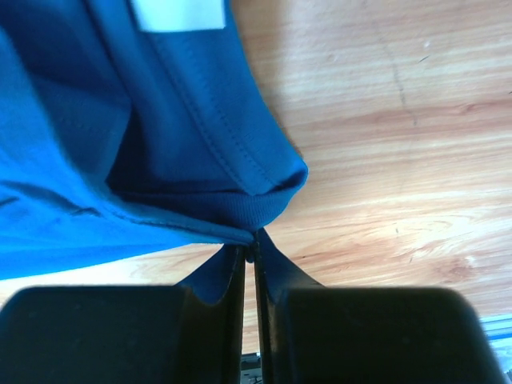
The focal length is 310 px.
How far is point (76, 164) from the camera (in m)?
0.10
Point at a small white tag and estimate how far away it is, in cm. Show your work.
Position in the image: (157, 15)
Endpoints: (136, 16), (224, 16)
Apparent span = 224 − 136 = 88 px
Real span ≈ 2.3 cm
Distance from the camera = focal length × real span ÷ apparent span = 310 × 2.3 ÷ 88 = 8.1 cm
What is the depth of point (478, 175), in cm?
14.5
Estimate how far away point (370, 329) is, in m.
0.03
